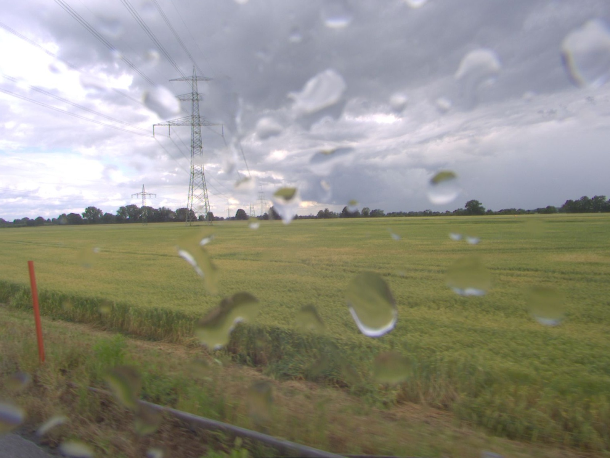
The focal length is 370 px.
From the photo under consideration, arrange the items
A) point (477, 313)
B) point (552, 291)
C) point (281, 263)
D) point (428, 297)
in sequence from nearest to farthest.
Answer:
1. point (477, 313)
2. point (428, 297)
3. point (552, 291)
4. point (281, 263)

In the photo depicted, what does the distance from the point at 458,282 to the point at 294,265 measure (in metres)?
8.10

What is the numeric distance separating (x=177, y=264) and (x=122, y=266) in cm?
289

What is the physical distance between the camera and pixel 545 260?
2048 centimetres

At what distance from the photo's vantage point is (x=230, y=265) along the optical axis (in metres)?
20.8

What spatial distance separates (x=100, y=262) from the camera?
22.1m

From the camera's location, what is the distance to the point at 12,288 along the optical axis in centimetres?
1322

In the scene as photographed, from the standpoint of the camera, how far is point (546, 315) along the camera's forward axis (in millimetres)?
9091

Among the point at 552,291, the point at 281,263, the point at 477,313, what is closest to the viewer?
the point at 477,313

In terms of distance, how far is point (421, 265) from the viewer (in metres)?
19.2

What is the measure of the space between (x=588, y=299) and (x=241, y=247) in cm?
2806

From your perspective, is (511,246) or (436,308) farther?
(511,246)

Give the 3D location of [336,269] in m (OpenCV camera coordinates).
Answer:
(1.51, 1.89, 18.26)

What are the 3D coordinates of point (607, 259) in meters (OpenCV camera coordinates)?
(16.22, 1.59, 20.67)

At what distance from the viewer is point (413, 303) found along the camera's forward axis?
34.7 ft

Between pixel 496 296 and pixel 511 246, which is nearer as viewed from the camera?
pixel 496 296

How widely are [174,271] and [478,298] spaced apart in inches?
513

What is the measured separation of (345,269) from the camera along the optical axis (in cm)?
1826

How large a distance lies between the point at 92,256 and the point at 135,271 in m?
11.5

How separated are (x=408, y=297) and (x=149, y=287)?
8.85 meters

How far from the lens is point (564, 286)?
1329cm

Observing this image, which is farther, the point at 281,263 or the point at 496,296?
the point at 281,263

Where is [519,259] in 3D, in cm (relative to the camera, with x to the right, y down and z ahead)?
(1198, 165, 2137)
